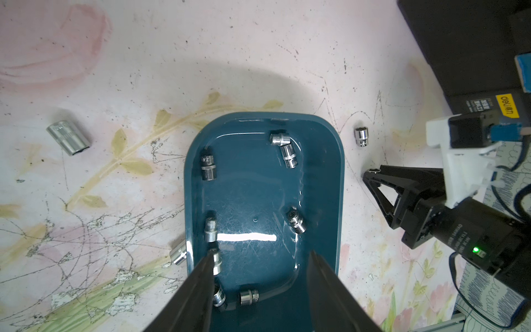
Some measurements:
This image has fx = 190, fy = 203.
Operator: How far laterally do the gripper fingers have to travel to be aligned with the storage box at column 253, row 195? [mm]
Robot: 11 mm left, more or less.
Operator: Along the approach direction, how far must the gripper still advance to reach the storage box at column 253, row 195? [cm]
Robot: About 13.6 cm.
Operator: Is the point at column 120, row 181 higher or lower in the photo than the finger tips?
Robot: In the photo, the point at column 120, row 181 appears higher than the finger tips.
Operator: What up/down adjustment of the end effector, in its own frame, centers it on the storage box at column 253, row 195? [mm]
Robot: You'd move 58 mm down.
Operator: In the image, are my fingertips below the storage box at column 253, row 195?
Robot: Yes.
